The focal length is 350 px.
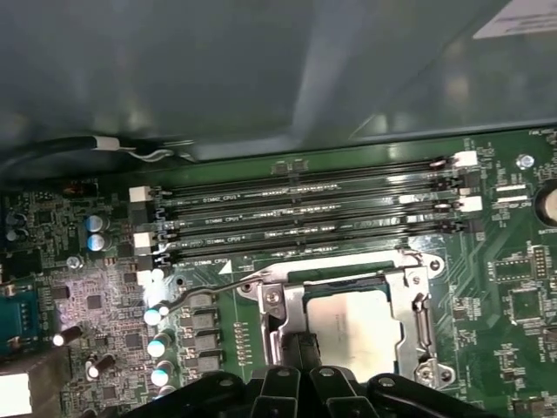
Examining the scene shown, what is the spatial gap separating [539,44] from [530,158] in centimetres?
12.0

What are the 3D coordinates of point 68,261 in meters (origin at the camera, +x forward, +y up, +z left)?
(0.169, -0.024, 0.103)

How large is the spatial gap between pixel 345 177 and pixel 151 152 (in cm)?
9.1

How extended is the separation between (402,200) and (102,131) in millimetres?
135

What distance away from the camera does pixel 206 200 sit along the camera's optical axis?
17.0 centimetres

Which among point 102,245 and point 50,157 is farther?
point 102,245

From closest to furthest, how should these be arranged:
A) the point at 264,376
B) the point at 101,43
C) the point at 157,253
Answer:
the point at 101,43 → the point at 264,376 → the point at 157,253

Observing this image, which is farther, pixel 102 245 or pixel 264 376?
pixel 102 245

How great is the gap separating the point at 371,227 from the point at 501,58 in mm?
99

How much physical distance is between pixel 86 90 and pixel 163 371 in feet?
0.431

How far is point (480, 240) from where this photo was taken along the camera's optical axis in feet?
0.574

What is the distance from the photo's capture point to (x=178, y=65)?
0.250 feet

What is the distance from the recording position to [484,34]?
0.229ft

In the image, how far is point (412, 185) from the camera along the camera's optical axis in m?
0.171

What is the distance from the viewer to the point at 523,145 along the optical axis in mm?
175

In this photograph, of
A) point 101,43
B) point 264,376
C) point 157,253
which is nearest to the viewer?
point 101,43

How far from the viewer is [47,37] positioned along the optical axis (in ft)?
0.198

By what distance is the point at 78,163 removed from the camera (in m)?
0.145

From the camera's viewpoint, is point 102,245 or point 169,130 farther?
point 102,245

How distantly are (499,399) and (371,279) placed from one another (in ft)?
0.303

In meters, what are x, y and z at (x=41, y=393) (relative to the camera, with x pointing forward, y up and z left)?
(0.149, -0.078, 0.103)

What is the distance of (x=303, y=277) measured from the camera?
171mm

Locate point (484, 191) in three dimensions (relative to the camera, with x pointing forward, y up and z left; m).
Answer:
(0.175, 0.012, -0.106)
